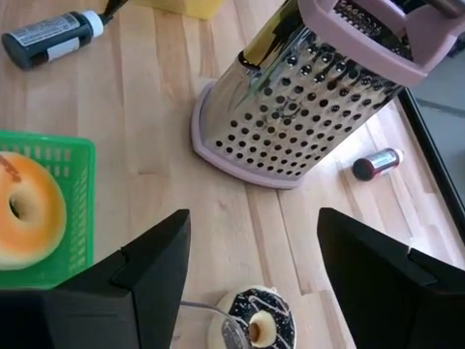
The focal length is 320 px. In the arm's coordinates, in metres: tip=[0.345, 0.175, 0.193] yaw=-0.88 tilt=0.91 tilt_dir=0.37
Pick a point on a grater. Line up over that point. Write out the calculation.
Grater: pixel (333, 56)
Spot straight below the gripper: (155, 295)
Gap right in the picture ≈ 0.080 m
Gap up in the picture ≈ 0.148 m
Picture right, in the arm's axes = (cos(yaw), sin(yaw)) = (cos(-0.88), sin(-0.88)) = (0.637, -0.771)
Picture up, in the arm's axes = (-sin(yaw), cos(yaw)) = (0.771, 0.637)
Move = gap right × picture right + gap up × picture up = 0.080 × (0.637, -0.771) + 0.148 × (0.771, 0.637) = (0.165, 0.033) m
Target = tip + move = (0.345, 0.175) + (0.165, 0.033) = (0.510, 0.208) m
Length of the move = √(0.165² + 0.033²) = 0.168 m
Lined up before moving (within 0.02 m)? 0.168 ≥ 0.02, so no
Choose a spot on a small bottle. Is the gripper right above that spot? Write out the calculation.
Small bottle: pixel (374, 165)
Spot straight below the gripper: (155, 295)
Gap right in the picture ≈ 0.283 m
Gap up in the picture ≈ 0.185 m
Picture right, in the arm's axes = (cos(yaw), sin(yaw)) = (cos(-0.88), sin(-0.88)) = (0.637, -0.771)
Picture up, in the arm's axes = (-sin(yaw), cos(yaw)) = (0.771, 0.637)
Move = gap right × picture right + gap up × picture up = 0.283 × (0.637, -0.771) + 0.185 × (0.771, 0.637) = (0.323, -0.100) m
Target = tip + move = (0.345, 0.175) + (0.323, -0.100) = (0.668, 0.075) m
Length of the move = √(0.323² + (-0.100)²) = 0.338 m
Lined up (within 0.02 m)? 0.338 ≥ 0.02, so no
